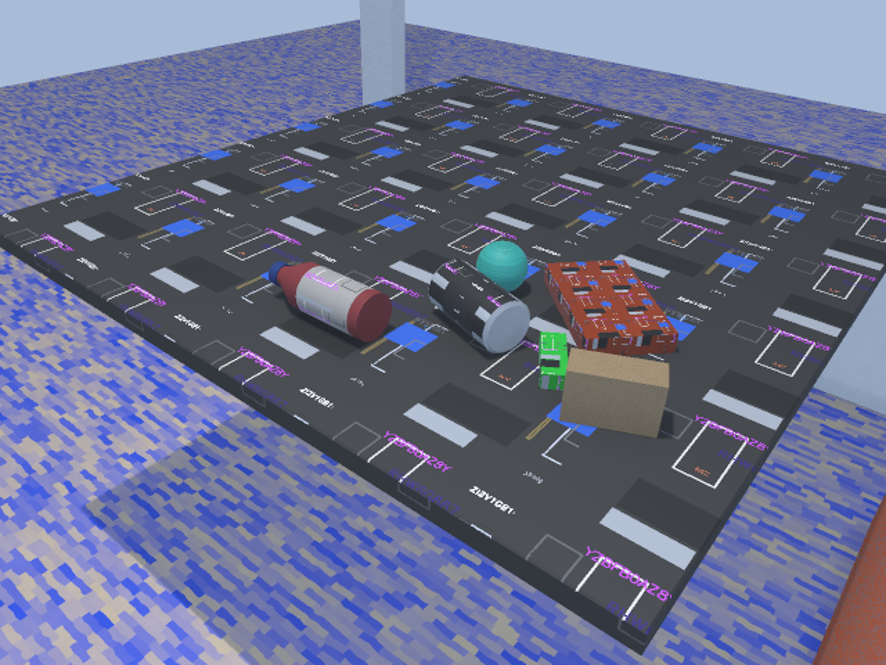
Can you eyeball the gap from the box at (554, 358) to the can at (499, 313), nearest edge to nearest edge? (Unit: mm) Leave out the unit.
14
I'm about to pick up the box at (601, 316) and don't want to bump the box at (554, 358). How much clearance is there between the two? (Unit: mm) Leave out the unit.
16
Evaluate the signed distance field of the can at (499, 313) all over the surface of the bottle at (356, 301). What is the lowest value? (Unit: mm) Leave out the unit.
54
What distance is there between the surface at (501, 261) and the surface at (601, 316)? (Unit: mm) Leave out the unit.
142
